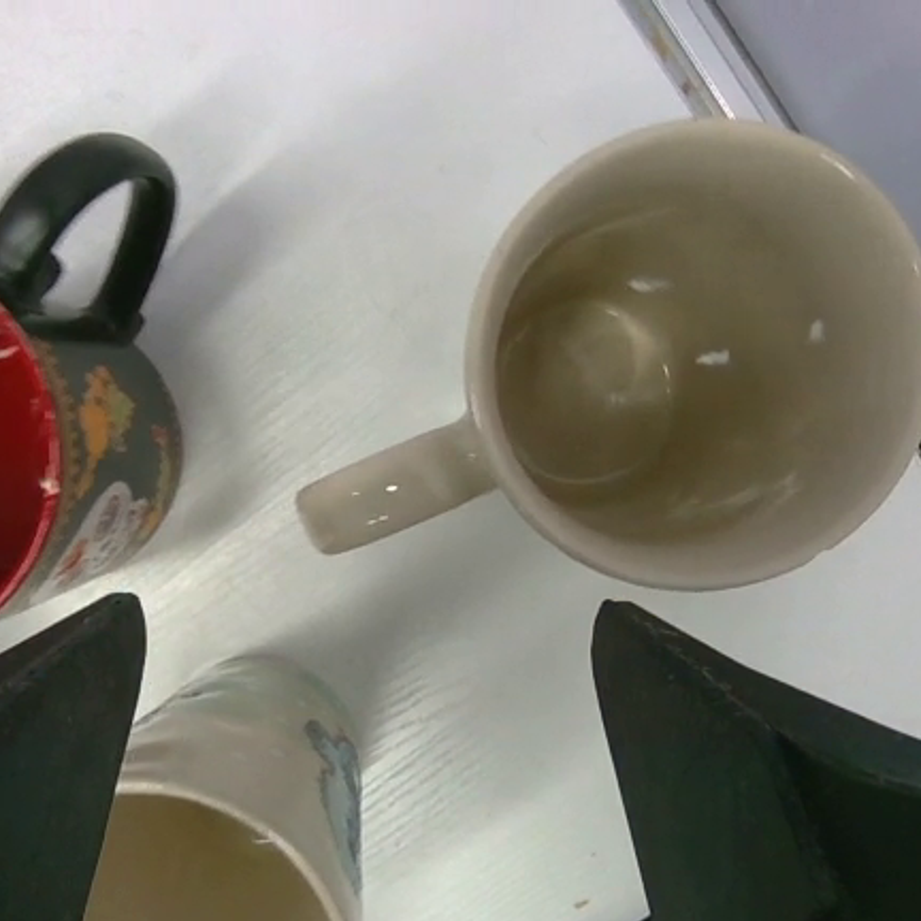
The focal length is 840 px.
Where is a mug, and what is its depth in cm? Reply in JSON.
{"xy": [702, 340], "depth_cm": 26.1}
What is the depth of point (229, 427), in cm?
30.6
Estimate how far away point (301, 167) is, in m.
0.298
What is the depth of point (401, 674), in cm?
31.2
